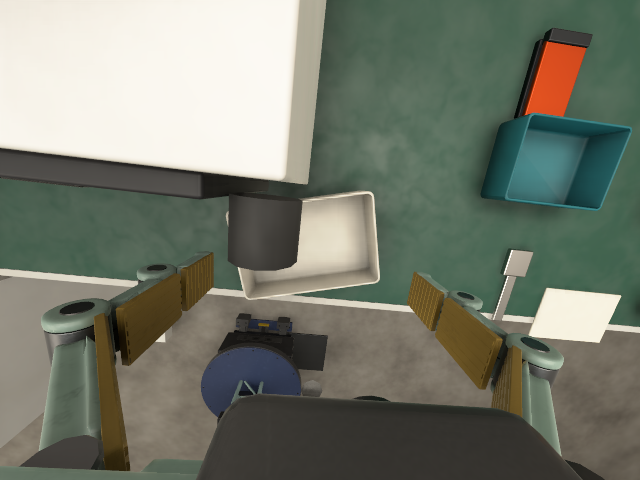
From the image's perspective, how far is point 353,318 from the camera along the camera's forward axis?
4.347 ft

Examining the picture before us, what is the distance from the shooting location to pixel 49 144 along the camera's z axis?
0.181ft

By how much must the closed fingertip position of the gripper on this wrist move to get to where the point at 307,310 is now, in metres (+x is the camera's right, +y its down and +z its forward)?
(-0.067, 0.375, 1.101)

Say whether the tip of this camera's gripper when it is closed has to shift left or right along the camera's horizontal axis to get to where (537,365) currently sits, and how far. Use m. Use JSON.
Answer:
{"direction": "right", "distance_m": 0.105}

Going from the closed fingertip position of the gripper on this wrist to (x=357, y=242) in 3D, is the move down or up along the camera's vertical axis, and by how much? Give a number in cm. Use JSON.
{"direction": "up", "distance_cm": 3.1}

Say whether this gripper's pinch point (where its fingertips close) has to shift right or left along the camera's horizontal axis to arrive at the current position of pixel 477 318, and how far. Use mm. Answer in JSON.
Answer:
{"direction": "right", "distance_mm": 99}

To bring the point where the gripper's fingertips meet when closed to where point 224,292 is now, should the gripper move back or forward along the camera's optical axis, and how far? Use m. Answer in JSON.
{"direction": "forward", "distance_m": 0.145}

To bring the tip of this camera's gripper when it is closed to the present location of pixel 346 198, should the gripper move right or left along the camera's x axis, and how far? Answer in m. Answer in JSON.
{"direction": "right", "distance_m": 0.042}

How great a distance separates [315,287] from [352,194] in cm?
13.1

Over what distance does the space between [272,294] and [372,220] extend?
16.2 cm

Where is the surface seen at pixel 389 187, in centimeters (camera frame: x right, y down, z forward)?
(9.8, -7.4, 31.6)

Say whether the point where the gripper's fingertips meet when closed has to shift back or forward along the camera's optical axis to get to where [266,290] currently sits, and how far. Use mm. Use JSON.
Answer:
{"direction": "forward", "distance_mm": 110}

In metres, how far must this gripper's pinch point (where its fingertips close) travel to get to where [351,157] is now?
0.185

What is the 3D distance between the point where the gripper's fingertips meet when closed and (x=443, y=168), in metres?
0.247

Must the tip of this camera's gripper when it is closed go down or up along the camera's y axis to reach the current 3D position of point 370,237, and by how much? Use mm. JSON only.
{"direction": "up", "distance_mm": 38}

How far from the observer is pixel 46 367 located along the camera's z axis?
28.66 inches

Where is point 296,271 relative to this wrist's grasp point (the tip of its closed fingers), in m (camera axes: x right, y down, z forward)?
(-0.030, 0.013, 0.136)

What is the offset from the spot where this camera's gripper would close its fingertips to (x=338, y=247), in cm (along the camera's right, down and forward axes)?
(3.3, -2.4, 12.9)

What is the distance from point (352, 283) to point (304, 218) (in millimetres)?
112

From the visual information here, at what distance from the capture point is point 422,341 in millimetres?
1377
